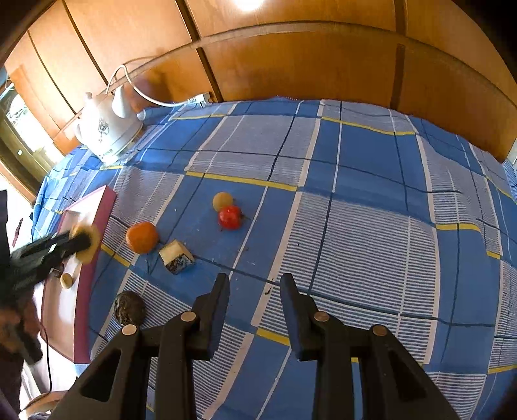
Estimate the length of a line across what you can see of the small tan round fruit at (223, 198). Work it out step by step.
Physical size ≈ 2.4 cm
Edges: (212, 205), (231, 195)
Size in the image = √((231 - 212)² + (205 - 195)²) = 21 px
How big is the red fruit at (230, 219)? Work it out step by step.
Physical size ≈ 2.5 cm
Edges: (230, 205), (230, 229)
Size in the image = 229 - 205 = 24 px
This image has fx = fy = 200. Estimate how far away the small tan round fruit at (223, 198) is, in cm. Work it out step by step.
Depth = focal length · physical size / size in the image = 200 · 2.4 / 21 = 22.9 cm
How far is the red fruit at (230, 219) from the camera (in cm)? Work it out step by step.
Depth = focal length · physical size / size in the image = 200 · 2.5 / 24 = 20.8 cm
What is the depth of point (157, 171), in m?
0.298
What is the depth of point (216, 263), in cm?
20.1
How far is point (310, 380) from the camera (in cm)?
12.4
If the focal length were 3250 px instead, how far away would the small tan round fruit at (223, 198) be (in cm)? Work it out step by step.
Depth = focal length · physical size / size in the image = 3250 · 2.4 / 21 = 371.4 cm
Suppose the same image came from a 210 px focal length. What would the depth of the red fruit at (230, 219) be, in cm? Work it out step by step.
Depth = focal length · physical size / size in the image = 210 · 2.5 / 24 = 21.9 cm
